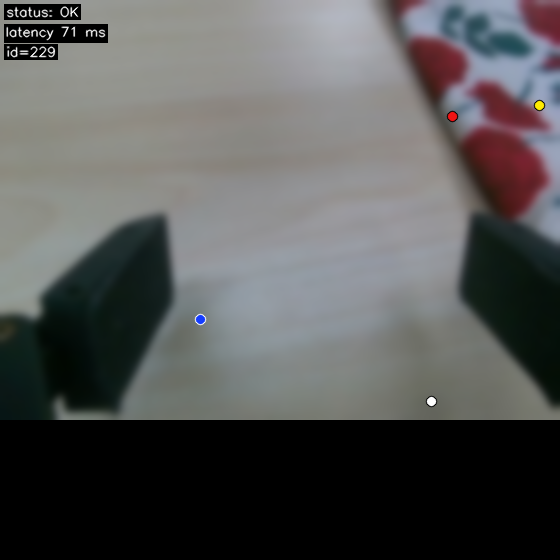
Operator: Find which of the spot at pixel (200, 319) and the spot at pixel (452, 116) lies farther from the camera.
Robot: the spot at pixel (452, 116)
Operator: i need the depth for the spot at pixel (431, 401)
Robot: 10.5 cm
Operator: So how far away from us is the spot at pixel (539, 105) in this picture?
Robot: 15.1 cm
